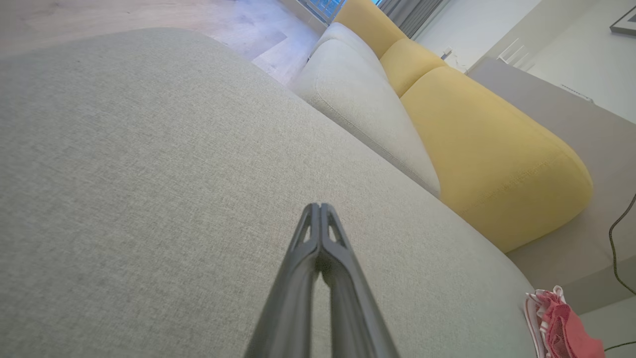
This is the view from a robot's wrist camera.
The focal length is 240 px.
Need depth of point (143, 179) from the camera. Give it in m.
0.165 m
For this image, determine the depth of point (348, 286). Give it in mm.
66 mm
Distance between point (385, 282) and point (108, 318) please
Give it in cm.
21.8 cm
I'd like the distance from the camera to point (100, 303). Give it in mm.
118 mm
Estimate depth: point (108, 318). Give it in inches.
4.6 in
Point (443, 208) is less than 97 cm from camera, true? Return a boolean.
true
